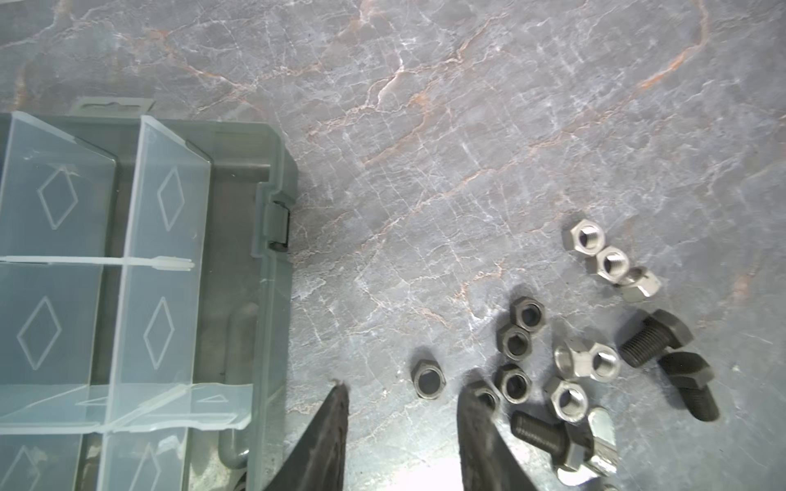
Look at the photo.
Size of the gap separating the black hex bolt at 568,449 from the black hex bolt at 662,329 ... 5.8 cm
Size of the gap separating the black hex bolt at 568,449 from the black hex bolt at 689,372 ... 7.5 cm
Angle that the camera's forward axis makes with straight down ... 5°
